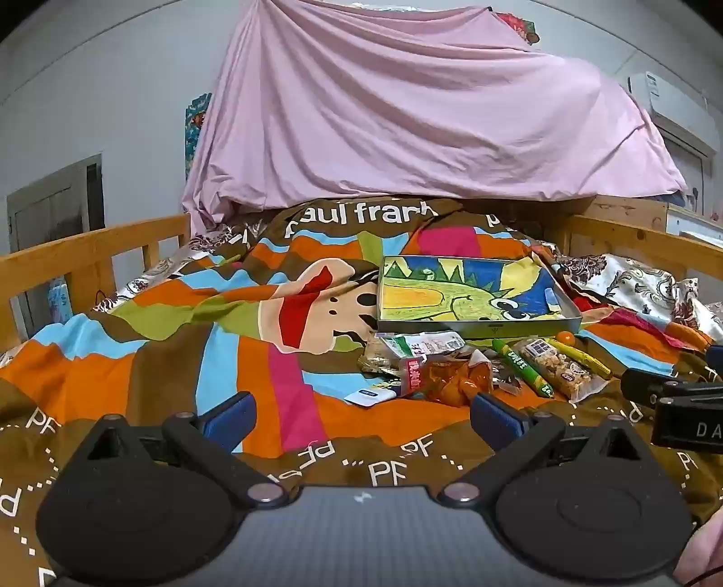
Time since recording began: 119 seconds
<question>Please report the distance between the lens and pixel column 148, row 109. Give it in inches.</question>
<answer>38.2 inches</answer>
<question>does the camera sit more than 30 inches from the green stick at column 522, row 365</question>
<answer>No</answer>
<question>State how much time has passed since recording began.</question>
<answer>119 seconds have passed since recording began.</answer>
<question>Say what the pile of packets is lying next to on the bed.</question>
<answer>The packets are lying next to a shallow box or tray with a colourful cartoon picture in it.</answer>
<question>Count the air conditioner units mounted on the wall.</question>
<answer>There is one air conditioner unit on the wall.</answer>
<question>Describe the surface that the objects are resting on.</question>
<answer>They are resting on a bed with a colourful, patterned cover.</answer>
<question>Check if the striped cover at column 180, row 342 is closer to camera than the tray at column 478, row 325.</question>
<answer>Yes</answer>
